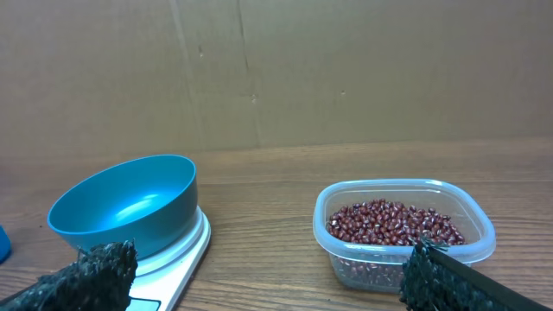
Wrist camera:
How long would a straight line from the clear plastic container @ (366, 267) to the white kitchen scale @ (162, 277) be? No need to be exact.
219 millimeters
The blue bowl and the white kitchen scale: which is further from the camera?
The blue bowl
